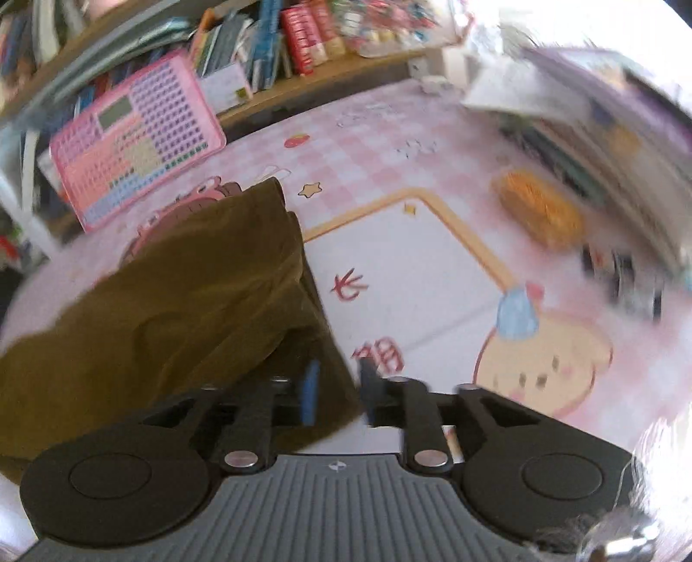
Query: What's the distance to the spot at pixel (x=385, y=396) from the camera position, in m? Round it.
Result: The camera is 0.09 m from the spot at pixel (x=385, y=396).
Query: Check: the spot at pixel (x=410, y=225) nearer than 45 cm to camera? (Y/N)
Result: Y.
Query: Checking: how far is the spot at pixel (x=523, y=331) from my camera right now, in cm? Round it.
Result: Depth: 18 cm.
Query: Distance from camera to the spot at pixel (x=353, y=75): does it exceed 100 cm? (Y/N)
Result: N.
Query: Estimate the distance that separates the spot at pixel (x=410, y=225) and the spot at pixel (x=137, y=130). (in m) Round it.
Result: roughly 0.48 m
